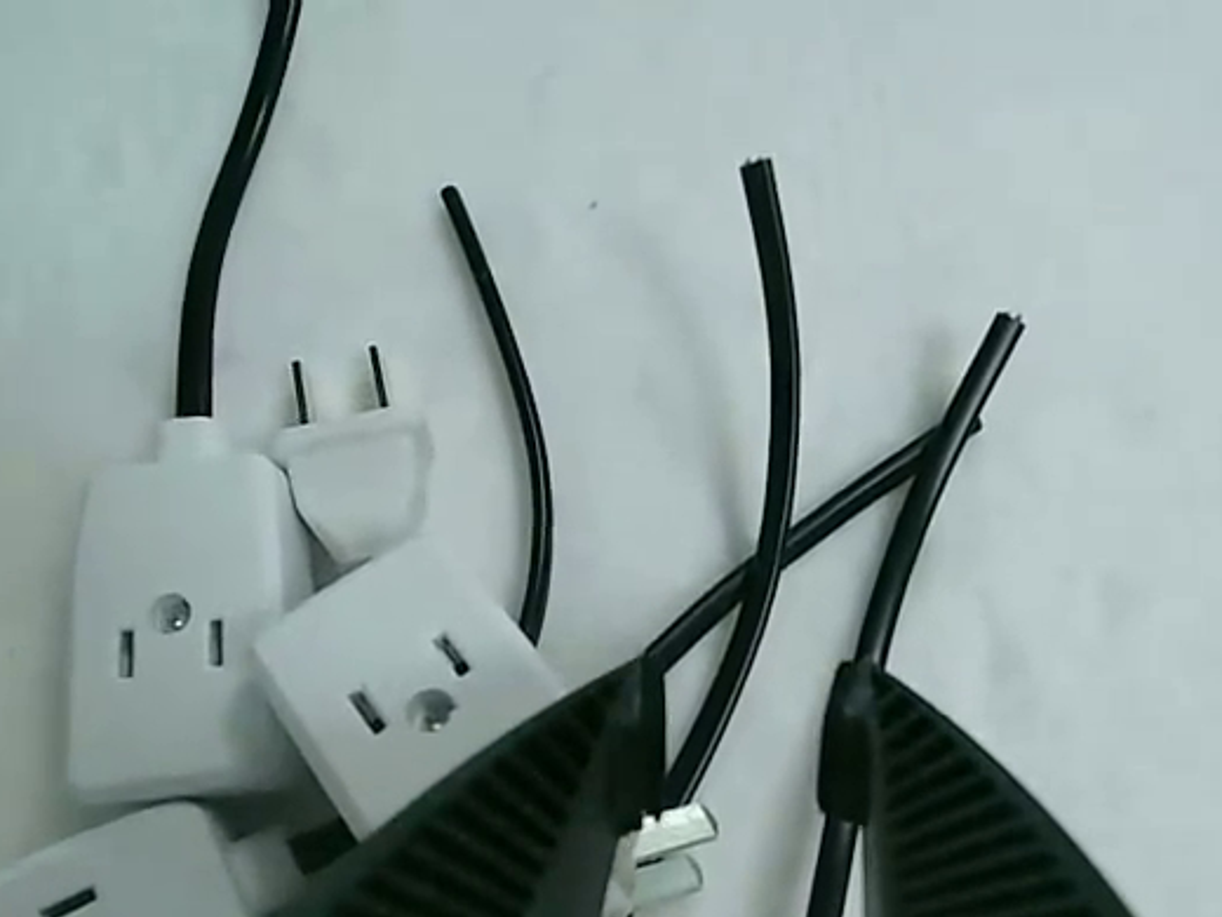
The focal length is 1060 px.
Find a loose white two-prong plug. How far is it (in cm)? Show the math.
Pixel: (356, 471)
Edge pixels: (291, 480), (419, 416)
Apparent size = sqrt((419 - 291)^2 + (480 - 416)^2) = 143 px
Actual size: about 2.2 cm
Depth = focal length * actual size / apparent size = 1060 * 2.2 / 143 = 16.3 cm
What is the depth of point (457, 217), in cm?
19.1
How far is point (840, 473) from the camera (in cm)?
18.7
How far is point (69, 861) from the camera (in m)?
0.142
